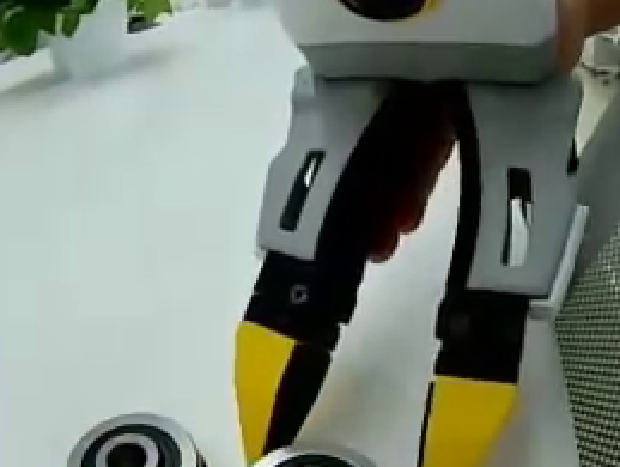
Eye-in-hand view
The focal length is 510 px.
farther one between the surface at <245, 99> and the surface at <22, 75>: The surface at <22, 75>
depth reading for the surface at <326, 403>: 17.2 cm
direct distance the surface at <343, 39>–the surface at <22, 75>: 100.0 cm
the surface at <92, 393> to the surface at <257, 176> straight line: 20.6 cm
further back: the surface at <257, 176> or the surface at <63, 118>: The surface at <63, 118>
